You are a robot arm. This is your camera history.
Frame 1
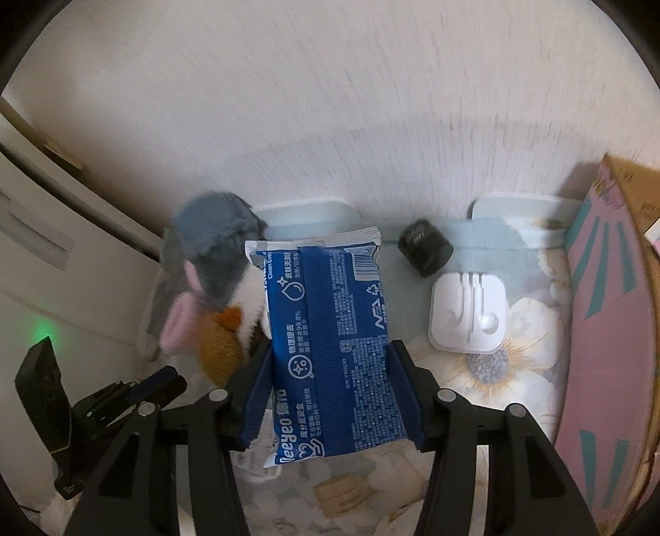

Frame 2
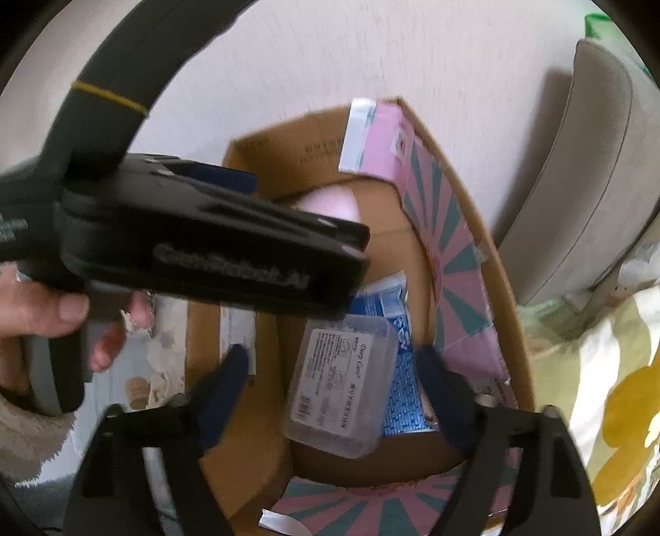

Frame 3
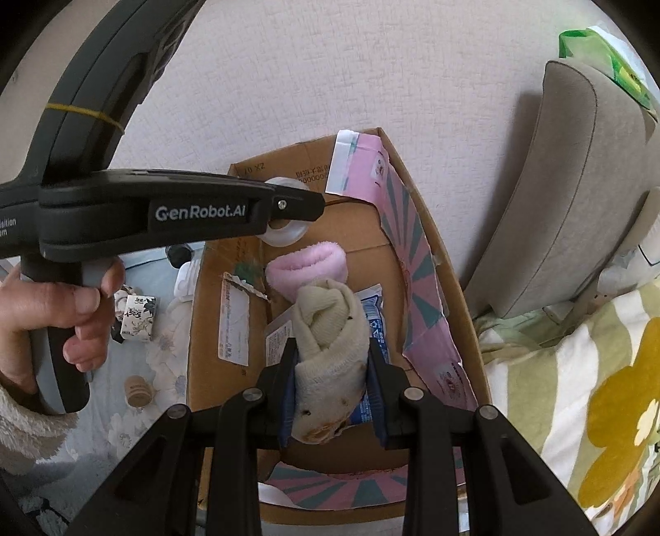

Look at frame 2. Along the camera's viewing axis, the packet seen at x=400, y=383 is fifteen centimetres out.
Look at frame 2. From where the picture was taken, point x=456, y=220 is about thirteen centimetres away.
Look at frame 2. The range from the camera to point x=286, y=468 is fifteen centimetres.
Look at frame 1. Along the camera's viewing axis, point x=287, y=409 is ten centimetres out.
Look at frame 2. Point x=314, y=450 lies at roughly sixteen centimetres from the camera.
